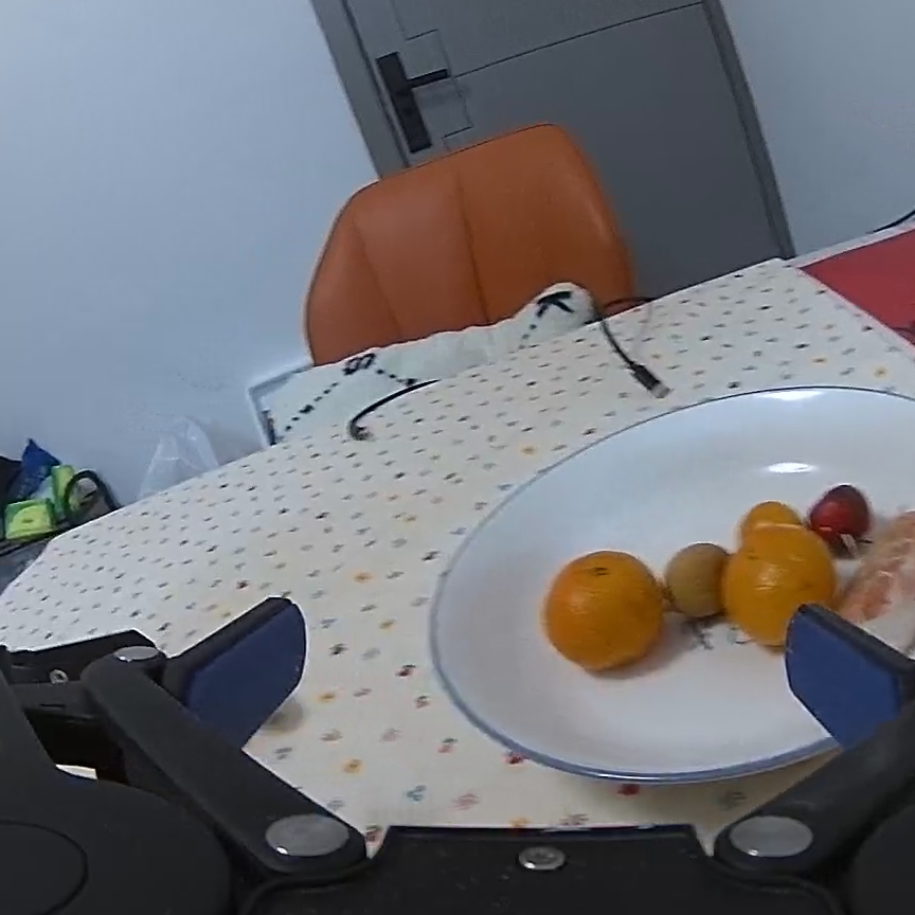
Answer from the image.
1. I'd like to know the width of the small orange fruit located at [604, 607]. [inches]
1.6 inches
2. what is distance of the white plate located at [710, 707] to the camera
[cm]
23.8 centimeters
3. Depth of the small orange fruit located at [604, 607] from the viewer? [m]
0.257 meters
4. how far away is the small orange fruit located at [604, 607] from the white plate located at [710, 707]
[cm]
4.9 centimeters
